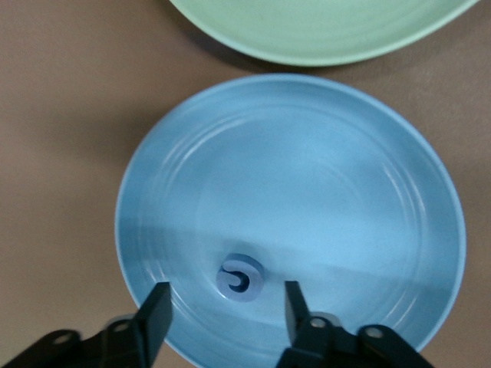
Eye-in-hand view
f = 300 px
How far does the camera sit from the blue letter seen at <239, 277> (m)? Number only. Answer: 0.198
Along the line the hand is pointing, how far ahead of the fingertips does the blue plate seen at <369, 192> lie (m)? Number only. Answer: 0.021
Left or right: which way must the jaws travel to line up with the blue plate seen at <369, 192>? Answer: right
